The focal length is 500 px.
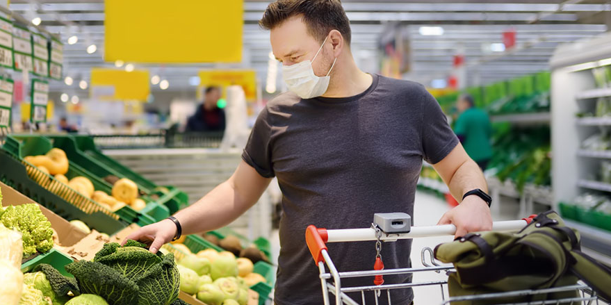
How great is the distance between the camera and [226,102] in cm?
535

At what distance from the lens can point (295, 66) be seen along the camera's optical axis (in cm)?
171

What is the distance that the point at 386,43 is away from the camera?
32.2 ft

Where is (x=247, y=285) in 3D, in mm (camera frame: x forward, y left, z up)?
(2766, 320, -728)

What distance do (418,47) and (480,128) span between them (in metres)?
11.0

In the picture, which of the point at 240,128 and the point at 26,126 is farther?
the point at 26,126

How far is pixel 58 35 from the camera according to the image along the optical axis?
11.8 feet

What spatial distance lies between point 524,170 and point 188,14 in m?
5.91

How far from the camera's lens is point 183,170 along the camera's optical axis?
178 inches

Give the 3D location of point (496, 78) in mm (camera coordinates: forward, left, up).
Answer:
(29155, -11034, 4254)

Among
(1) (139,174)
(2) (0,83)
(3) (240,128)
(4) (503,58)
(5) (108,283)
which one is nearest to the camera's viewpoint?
(5) (108,283)

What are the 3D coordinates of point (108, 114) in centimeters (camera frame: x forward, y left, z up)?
(1845, 721, 140)

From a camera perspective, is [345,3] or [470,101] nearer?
[470,101]

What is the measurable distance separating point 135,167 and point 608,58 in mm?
4778

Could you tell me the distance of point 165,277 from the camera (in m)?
1.38

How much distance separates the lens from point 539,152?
7.52 metres

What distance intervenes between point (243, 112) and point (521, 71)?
24.3m

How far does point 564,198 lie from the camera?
6.11m

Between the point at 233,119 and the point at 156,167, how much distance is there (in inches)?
40.3

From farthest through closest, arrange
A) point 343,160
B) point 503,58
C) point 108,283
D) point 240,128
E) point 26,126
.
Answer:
point 503,58
point 26,126
point 240,128
point 343,160
point 108,283

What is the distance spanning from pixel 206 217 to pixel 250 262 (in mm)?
1491

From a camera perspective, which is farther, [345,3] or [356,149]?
[345,3]

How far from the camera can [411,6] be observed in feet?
42.6
